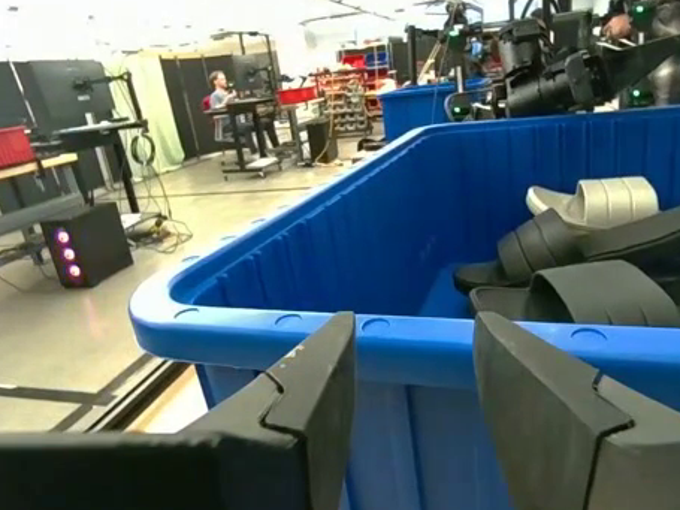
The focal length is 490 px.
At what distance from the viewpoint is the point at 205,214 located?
492.4 cm

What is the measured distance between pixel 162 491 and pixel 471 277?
506 millimetres

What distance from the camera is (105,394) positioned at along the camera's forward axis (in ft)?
7.28

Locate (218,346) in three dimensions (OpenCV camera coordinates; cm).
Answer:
(-4.8, 3.6, 19.8)

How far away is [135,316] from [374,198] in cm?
29.7

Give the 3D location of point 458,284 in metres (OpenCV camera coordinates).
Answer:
(0.133, 0.034, 0.536)

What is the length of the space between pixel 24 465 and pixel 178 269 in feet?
0.80

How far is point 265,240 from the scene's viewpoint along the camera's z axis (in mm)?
327

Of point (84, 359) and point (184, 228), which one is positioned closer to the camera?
point (84, 359)

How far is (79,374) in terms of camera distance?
2.42 meters

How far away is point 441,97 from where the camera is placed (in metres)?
1.97

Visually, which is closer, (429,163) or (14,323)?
(429,163)

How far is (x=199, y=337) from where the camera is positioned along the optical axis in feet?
0.66

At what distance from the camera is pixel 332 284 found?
0.40 meters

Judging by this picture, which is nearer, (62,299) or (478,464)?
(478,464)

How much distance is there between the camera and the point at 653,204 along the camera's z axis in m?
0.48

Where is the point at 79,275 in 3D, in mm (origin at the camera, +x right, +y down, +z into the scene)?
(-1796, 145, 3504)

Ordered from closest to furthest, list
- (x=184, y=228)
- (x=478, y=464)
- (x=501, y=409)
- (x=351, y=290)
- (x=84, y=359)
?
(x=501, y=409), (x=478, y=464), (x=351, y=290), (x=84, y=359), (x=184, y=228)

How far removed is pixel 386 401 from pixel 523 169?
1.701ft

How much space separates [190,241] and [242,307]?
4.07 m

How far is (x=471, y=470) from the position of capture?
186 mm

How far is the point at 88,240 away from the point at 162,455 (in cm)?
390.2

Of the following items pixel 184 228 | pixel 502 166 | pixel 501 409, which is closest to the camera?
pixel 501 409
